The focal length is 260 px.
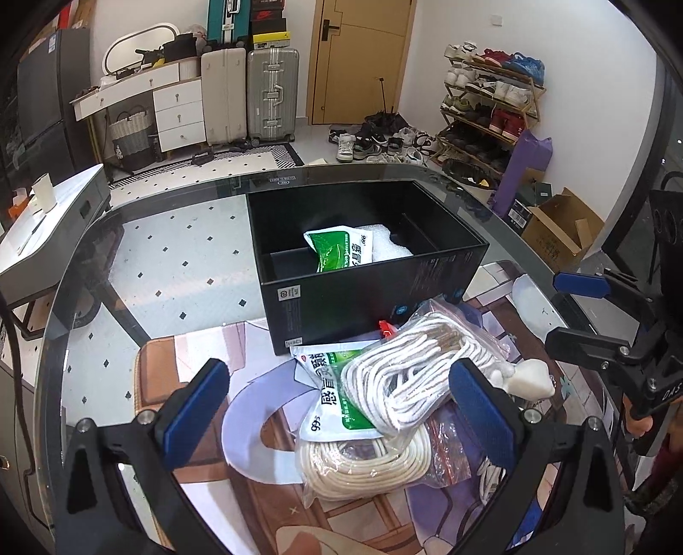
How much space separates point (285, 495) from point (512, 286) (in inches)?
12.23

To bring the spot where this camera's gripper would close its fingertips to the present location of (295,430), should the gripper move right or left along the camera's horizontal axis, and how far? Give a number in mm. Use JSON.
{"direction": "left", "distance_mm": 29}

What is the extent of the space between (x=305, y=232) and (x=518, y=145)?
1.428m

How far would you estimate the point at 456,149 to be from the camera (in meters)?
1.490

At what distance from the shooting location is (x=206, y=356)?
17.6cm

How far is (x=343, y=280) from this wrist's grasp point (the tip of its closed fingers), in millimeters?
43

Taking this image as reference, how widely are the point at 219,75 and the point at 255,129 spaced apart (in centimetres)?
49.6

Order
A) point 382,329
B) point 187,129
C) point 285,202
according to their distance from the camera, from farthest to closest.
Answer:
point 187,129
point 285,202
point 382,329

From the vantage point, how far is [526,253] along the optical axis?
344 mm

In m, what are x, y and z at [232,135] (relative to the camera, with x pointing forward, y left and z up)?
(1.507, 0.752, 1.033)

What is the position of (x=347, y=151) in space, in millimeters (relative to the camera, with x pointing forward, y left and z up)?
(1484, -44, 818)

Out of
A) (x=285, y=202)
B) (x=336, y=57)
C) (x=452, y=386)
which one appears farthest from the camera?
(x=336, y=57)

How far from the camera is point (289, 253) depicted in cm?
26.1

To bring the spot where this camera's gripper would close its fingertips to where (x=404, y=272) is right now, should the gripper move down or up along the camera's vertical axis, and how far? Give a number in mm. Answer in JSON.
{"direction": "up", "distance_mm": 42}

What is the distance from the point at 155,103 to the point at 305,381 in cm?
193.4

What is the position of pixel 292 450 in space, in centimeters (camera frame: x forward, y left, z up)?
(14.0, 3.0, -10.6)

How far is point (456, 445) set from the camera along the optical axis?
0.146 meters

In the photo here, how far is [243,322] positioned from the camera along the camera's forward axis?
0.663 ft

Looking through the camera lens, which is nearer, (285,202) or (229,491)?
(229,491)

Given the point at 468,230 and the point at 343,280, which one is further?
the point at 468,230

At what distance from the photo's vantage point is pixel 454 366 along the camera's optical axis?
103mm

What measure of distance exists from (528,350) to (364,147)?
5.363ft

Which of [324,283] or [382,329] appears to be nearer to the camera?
[324,283]

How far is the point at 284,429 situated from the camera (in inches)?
5.88

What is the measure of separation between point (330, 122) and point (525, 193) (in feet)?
5.968

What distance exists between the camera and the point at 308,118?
2038mm

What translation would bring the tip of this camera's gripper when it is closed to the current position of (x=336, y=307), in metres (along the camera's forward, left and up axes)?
(0.036, 0.002, 0.020)
